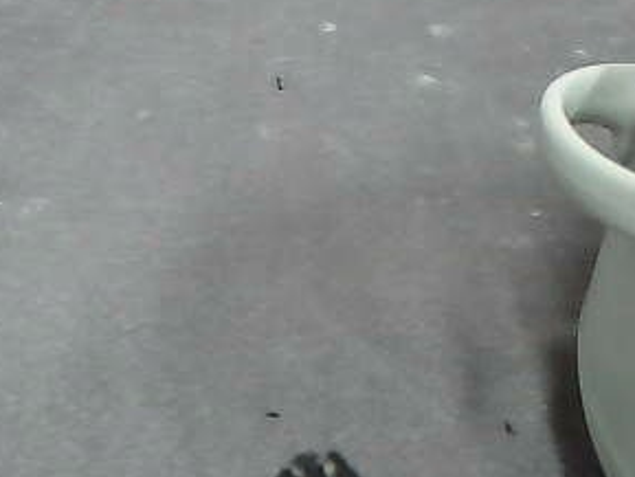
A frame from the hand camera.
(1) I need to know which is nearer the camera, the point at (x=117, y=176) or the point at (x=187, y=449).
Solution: The point at (x=187, y=449)
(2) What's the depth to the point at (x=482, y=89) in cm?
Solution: Around 51.4 cm
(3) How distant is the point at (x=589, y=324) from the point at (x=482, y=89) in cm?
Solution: Around 26.1 cm
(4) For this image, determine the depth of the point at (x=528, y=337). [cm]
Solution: Around 34.3 cm
